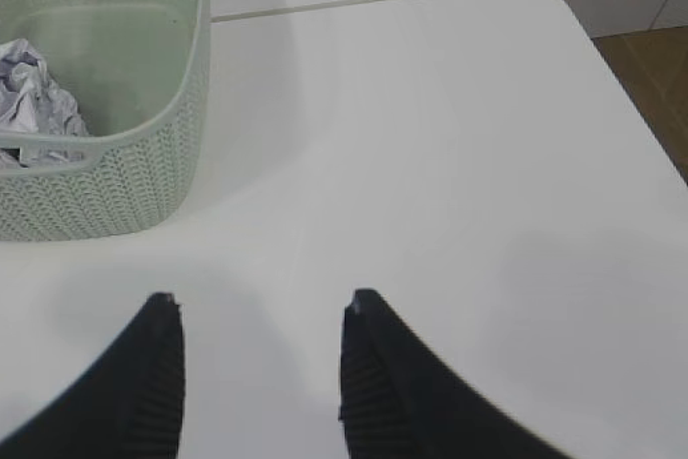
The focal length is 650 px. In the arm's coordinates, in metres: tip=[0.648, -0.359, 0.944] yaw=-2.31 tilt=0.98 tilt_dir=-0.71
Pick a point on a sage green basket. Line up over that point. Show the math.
Sage green basket: at (103, 186)
Where the gripper would land: (271, 455)
Gap right in the image ≈ -0.067 m
Gap up in the image ≈ 0.097 m
Image right, in the arm's axes = (cos(yaw), sin(yaw)) = (cos(-2.31), sin(-2.31)) = (-0.674, -0.739)
Image up, in the arm's axes = (-sin(yaw), cos(yaw)) = (0.739, -0.674)
Move = gap right * image right + gap up * image up = -0.067 * (-0.674, -0.739) + 0.097 * (0.739, -0.674) = (0.117, -0.016) m
Goal = tip + move = (0.648, -0.359) + (0.117, -0.016) = (0.765, -0.375) m
Distance to move = sqrt(0.117^2 + (-0.016)^2) = 0.118 m
Lined up before the move (within 0.02 m)? 0.118 >= 0.02, so no
